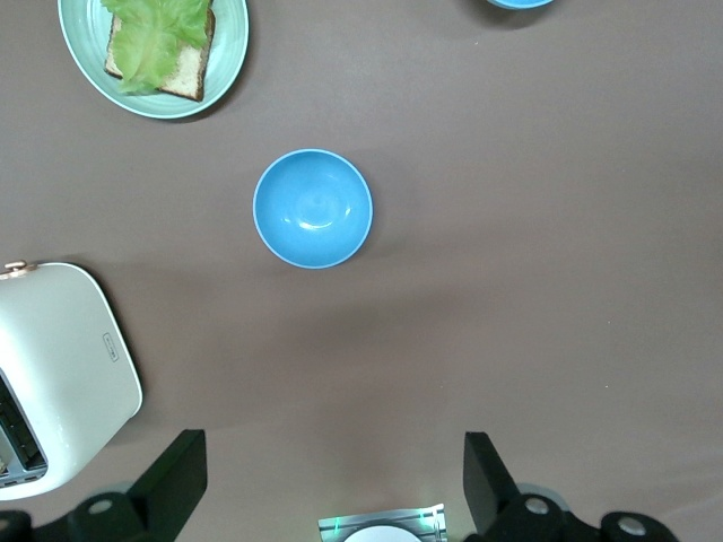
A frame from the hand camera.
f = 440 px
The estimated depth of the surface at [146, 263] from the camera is 56 cm.
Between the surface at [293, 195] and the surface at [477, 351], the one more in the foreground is the surface at [293, 195].
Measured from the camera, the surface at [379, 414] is 62 cm away.
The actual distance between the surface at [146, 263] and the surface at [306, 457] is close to 35 cm.
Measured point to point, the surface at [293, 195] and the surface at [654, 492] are 70 cm apart.
